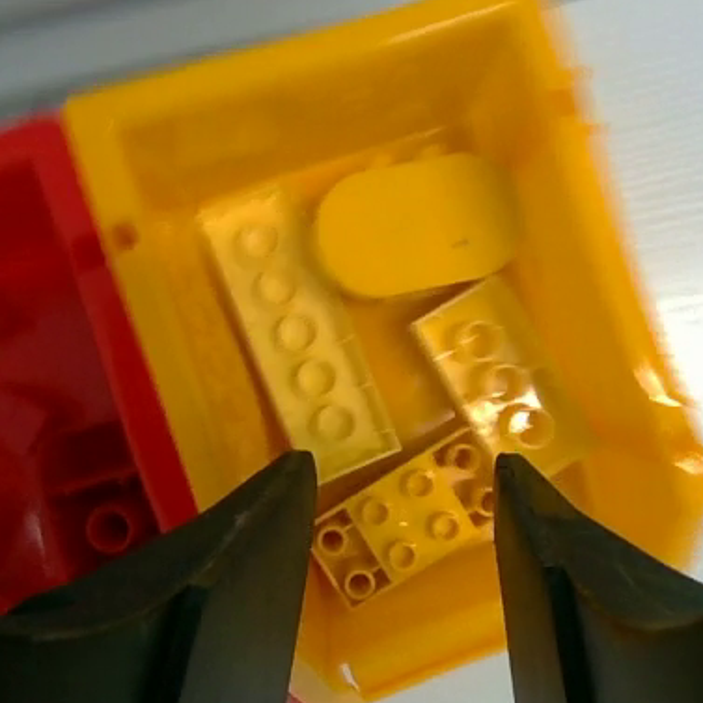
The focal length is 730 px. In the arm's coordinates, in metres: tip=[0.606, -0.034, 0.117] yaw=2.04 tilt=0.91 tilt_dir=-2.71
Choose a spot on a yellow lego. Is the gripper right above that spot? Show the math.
Yellow lego: pixel (482, 344)
Going straight down, the gripper lands at: (401, 445)
Error right in the image ≈ 0.025 m
Error up in the image ≈ 0.031 m
Image right, in the arm's axes = (cos(yaw), sin(yaw)) = (cos(2.04), sin(2.04)) = (-0.452, 0.892)
Image up, in the arm's axes = (-sin(yaw), cos(yaw)) = (-0.892, -0.452)
Move = error right × image right + error up × image up = 0.025 × (-0.452, 0.892) + 0.031 × (-0.892, -0.452) = (-0.039, 0.008) m
Target = tip + move = (0.606, -0.034) + (-0.039, 0.008) = (0.567, -0.026) m
Distance to move = √((-0.039)² + 0.008²) = 0.040 m
Lined up (within 0.02 m)? 0.040 ≥ 0.02, so no
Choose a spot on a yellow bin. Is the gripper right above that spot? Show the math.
Yellow bin: pixel (211, 151)
Going straight down, the gripper lands at: (401, 445)
Error right in the image ≈ -0.051 m
Error up in the image ≈ 0.079 m
Image right, in the arm's axes = (cos(yaw), sin(yaw)) = (cos(2.04), sin(2.04)) = (-0.452, 0.892)
Image up, in the arm's axes = (-sin(yaw), cos(yaw)) = (-0.892, -0.452)
Move = error right × image right + error up × image up = -0.051 × (-0.452, 0.892) + 0.079 × (-0.892, -0.452) = (-0.047, -0.081) m
Target = tip + move = (0.606, -0.034) + (-0.047, -0.081) = (0.559, -0.115) m
Distance to move = √((-0.047)² + (-0.081)²) = 0.094 m
Lined up (within 0.02 m)? 0.094 ≥ 0.02, so no
